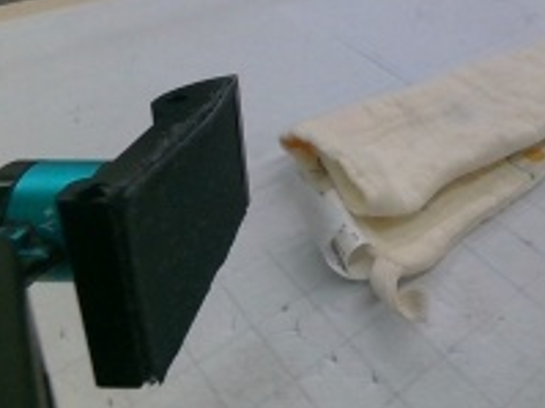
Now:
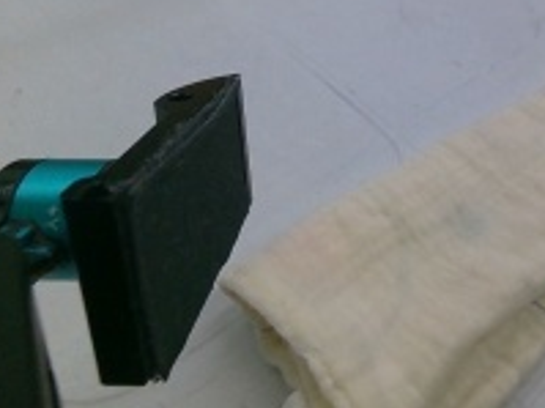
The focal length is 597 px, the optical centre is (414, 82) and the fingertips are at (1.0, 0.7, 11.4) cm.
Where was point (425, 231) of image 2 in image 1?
[429, 118]
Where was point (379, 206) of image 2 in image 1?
[394, 102]
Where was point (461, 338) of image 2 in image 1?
[450, 163]
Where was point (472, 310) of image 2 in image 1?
[459, 151]
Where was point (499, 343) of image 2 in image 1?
[483, 185]
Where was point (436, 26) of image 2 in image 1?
[446, 19]
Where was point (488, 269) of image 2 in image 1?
[473, 133]
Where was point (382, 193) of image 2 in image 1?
[397, 95]
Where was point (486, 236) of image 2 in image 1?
[474, 121]
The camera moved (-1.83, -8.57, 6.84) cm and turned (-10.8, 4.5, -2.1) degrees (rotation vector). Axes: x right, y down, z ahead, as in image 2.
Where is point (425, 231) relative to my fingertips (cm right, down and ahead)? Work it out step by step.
Match in image 1: (429, 118)
Lens distortion: small
Without the rotation = (429, 118) rotated by (10.8, -4.5, 2.1) degrees = (383, 5)
Disparity in y = 5 − 231 = -226 px
Pixels from centre = 5 − 82 = -77 px
Depth = (focal length × move down − pixels from centre × move ahead) ÷ disparity = (597 × (-8.57) − (-77) × 6.84) ÷ (-226) = (-5116.29 − (-526.68)) ÷ (-226) = -4589.61 ÷ (-226) = 20.3 cm
Right of the camera = (x − centre x) × depth ÷ focal length = (425 − 414) × 20.3 ÷ 597 = 0.4 cm
Down from the camera = (y − centre y) × depth ÷ focal length = (231 − 82) × 20.3 ÷ 597 = 5.1 cm
Offset = (right, down, depth) − fingertips = (0.4, 5.1, 20.3) − (1.0, 0.7, 11.4) = (-0.6, 4.4, 8.9) cm
Between the fingers? no
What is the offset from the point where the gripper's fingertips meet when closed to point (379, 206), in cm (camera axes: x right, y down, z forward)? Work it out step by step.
Match in image 1: (394, 102)
Lens distortion: small
Without the rotation = (394, 102) rotated by (10.8, -4.5, 2.1) degrees = (348, -13)
Disparity in y = -13 − 206 = -219 px
Pixels from centre = -13 − 82 = -95 px
Depth = (focal length × move down − pixels from centre × move ahead) ÷ disparity = (597 × (-8.57) − (-95) × 6.84) ÷ (-219) = (-5116.29 − (-649.8)) ÷ (-219) = -4466.49 ÷ (-219) = 20.4 cm
Right of the camera = (x − centre x) × depth ÷ focal length = (379 − 414) × 20.4 ÷ 597 = -1.2 cm
Down from the camera = (y − centre y) × depth ÷ focal length = (206 − 82) × 20.4 ÷ 597 = 4.2 cm
Offset = (right, down, depth) − fingertips = (-1.2, 4.2, 20.4) − (1.0, 0.7, 11.4) = (-2.2, 3.5, 9.0) cm
Between the fingers? no
